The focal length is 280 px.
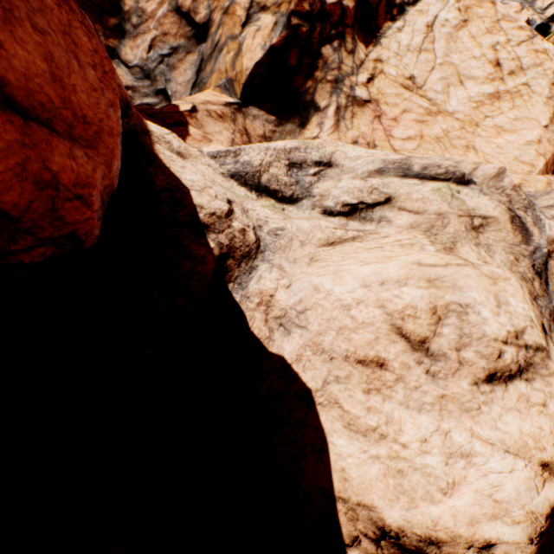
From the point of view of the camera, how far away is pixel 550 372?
245 cm

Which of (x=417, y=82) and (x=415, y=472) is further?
(x=417, y=82)

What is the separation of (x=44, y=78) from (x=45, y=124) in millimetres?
404

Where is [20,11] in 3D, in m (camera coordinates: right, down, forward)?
(-2.12, -2.19, 2.29)

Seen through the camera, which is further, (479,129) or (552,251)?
(479,129)

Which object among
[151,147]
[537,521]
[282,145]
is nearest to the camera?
[537,521]

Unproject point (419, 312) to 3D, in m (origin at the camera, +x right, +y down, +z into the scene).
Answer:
(1.44, 0.35, 2.80)

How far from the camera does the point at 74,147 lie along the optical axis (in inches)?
100

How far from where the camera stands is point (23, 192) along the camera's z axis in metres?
2.16

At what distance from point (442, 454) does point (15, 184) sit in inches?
162

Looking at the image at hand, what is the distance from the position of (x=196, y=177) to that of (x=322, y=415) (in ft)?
13.8

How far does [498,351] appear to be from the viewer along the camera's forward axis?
2.51 meters

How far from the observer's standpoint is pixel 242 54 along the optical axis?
36.8 ft

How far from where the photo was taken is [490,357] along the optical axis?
252 cm

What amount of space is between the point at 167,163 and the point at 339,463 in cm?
504

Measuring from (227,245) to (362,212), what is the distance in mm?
2289

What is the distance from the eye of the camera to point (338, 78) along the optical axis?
11.7 m

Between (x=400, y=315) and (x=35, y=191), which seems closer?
(x=35, y=191)

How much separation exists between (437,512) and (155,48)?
18454 millimetres

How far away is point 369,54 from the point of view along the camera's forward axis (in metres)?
12.9

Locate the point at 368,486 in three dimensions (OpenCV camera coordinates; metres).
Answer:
(0.87, 1.99, 2.63)

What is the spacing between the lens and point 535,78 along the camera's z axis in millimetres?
13062

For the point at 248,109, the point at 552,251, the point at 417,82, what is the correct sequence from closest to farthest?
the point at 552,251
the point at 248,109
the point at 417,82
